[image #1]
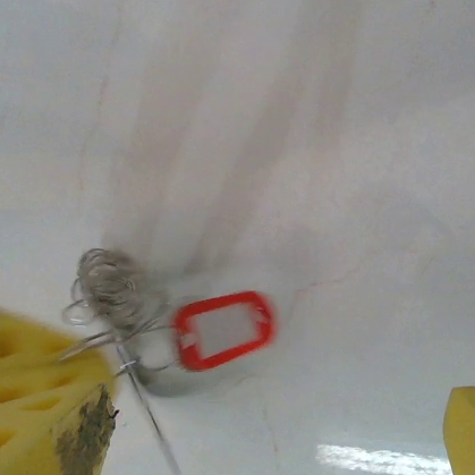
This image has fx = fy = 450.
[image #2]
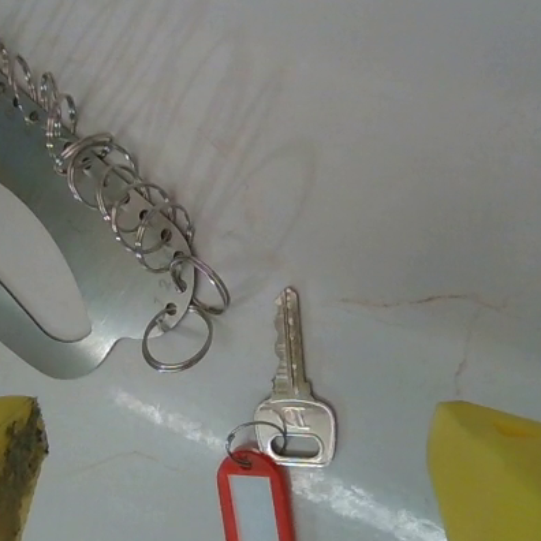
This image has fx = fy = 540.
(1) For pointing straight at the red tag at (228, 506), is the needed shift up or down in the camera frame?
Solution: down
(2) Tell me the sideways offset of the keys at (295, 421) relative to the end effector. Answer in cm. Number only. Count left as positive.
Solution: -1.9
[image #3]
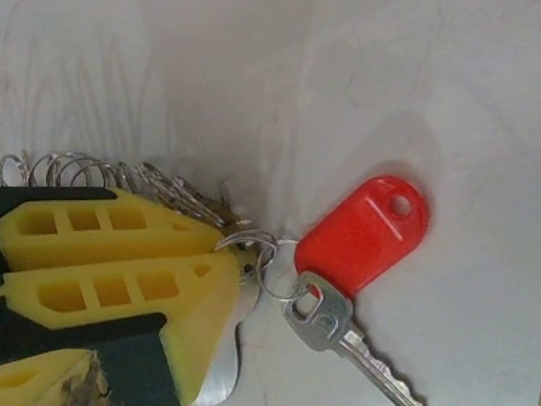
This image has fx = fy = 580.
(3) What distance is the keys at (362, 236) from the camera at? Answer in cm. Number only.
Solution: 16.0
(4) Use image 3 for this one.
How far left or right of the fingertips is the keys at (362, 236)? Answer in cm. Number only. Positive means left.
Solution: -1.1
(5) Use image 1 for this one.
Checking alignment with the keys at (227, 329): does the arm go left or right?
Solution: left
